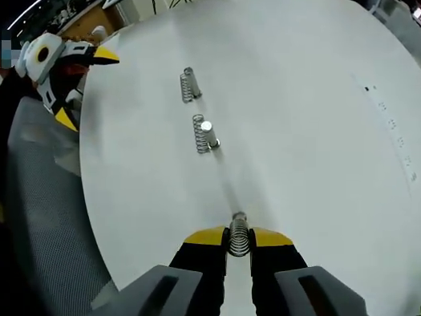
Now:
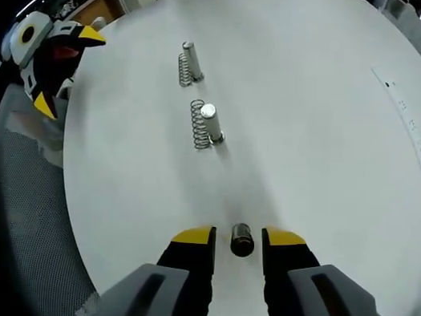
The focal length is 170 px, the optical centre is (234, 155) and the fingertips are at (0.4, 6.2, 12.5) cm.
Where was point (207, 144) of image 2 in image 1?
[206, 149]
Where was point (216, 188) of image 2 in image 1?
[215, 184]
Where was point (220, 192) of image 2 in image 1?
[219, 188]
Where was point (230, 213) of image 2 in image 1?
[228, 207]
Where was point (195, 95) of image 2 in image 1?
[195, 110]
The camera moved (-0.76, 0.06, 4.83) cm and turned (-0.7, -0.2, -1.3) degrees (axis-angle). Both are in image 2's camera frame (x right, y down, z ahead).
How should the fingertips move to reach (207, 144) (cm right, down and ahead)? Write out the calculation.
In image 1: (206, 149)
Lens distortion: small
With the camera's turn undone = (206, 149) rotated by (0.7, 0.2, 1.3) degrees = (207, 146)
Shift in y = 146 - 144 = 2 px, too small to triangulate
Estimated depth: about 17.4 cm
Right of the camera = (x - centre x) * depth / focal length = (207 - 234) * 17.4 / 170 = -2.8 cm
Down from the camera = (y - centre y) * depth / focal length = (144 - 155) * 17.4 / 170 = -1.1 cm
From the fingertips = (right, down, depth) - fingertips = (-2.8, -1.1, 17.4) - (0.4, 6.2, 12.5) = (-3.2, -7.3, 4.9) cm
Would the fingertips close on that exact spot? no
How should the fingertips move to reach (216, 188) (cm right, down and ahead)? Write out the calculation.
In image 1: (215, 184)
Lens distortion: small
With the camera's turn undone = (215, 184) rotated by (0.7, 0.2, 1.3) degrees = (215, 181)
Shift in y = 181 - 188 = -7 px, too small to triangulate
Estimated depth: about 16.3 cm
Right of the camera = (x - centre x) * depth / focal length = (216 - 234) * 16.3 / 170 = -1.7 cm
Down from the camera = (y - centre y) * depth / focal length = (188 - 155) * 16.3 / 170 = 3.2 cm
From the fingertips = (right, down, depth) - fingertips = (-1.7, 3.2, 16.3) - (0.4, 6.2, 12.5) = (-2.1, -3.0, 3.8) cm
Would the fingertips close on that exact spot? no
